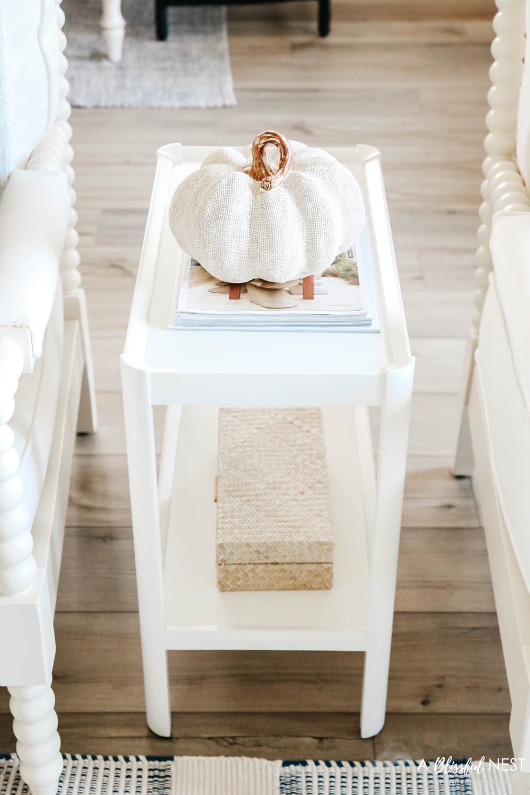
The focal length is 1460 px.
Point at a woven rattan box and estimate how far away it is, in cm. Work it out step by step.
Location: (272, 502)
Edges: (269, 409), (275, 589)
Size in pixels = sqrt((275 - 269)**2 + (589 - 409)**2) = 180 px
Physical size ~ 23.3 cm
Depth = focal length * physical size / size in pixels = 1460 * 23.3 / 180 = 189.0 cm
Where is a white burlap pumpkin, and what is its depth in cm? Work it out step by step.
Location: (267, 211)
Edges: (169, 221), (361, 202)
Size in pixels = sqrt((361 - 169)**2 + (221 - 202)**2) = 193 px
Physical size ~ 21.6 cm
Depth = focal length * physical size / size in pixels = 1460 * 21.6 / 193 = 163.4 cm
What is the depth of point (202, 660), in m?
1.970
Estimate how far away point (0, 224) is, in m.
1.760
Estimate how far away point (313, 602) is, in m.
1.828
